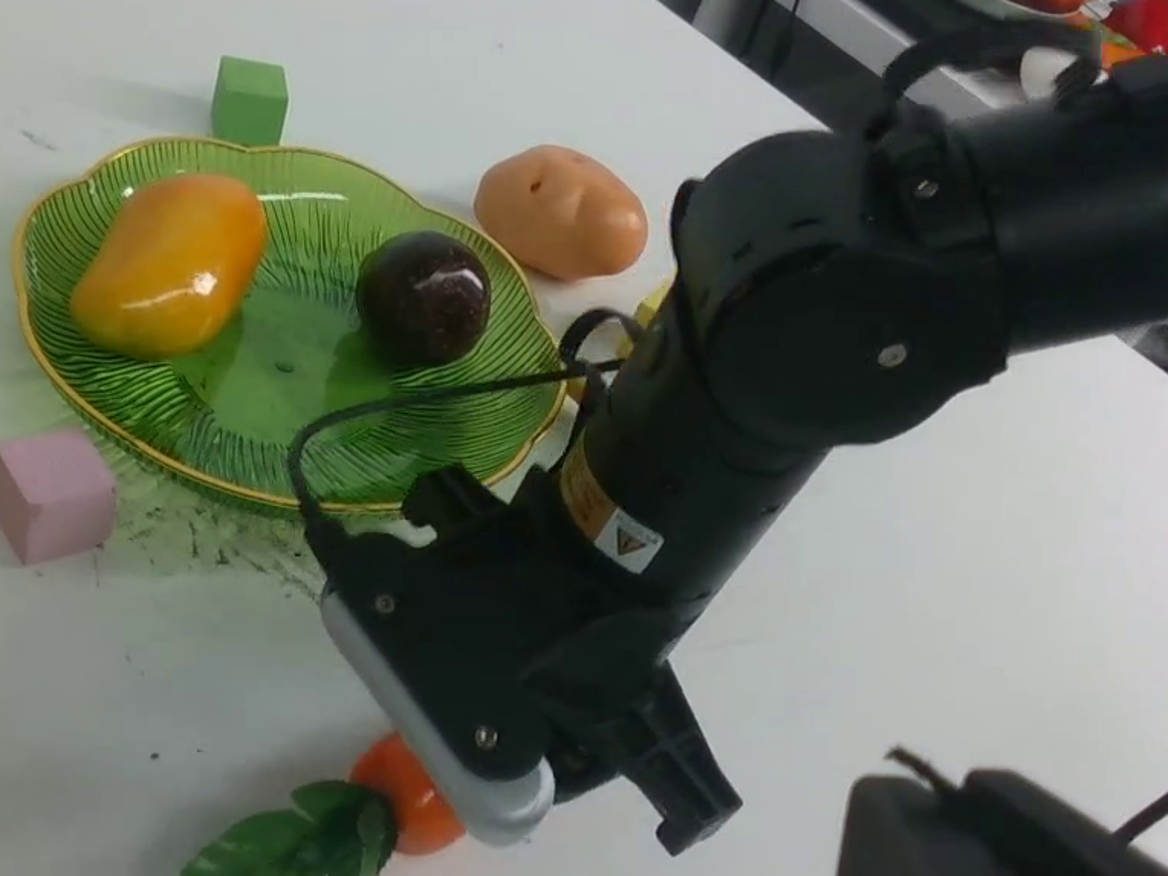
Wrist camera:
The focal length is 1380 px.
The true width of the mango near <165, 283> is 0.063 meters.
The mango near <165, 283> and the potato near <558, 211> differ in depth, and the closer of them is the mango.
